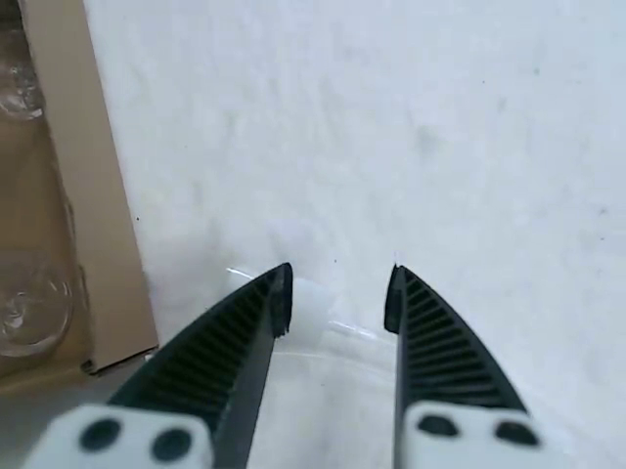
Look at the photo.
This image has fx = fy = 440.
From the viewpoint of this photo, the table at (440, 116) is 18.9 cm away.
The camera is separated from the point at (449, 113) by 19.0 cm.
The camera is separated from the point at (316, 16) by 19.7 cm.
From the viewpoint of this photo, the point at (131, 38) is 19.8 cm away.
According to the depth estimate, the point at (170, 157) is 19.0 cm from the camera.
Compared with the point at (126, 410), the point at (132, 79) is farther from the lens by 11.7 cm.
